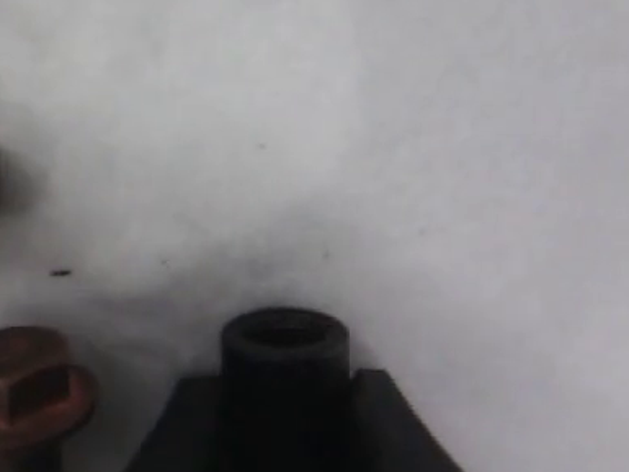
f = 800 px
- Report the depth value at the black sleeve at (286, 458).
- 103 millimeters.
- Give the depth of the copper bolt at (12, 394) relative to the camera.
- 95 millimeters.
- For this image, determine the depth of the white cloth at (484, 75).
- 119 millimeters.
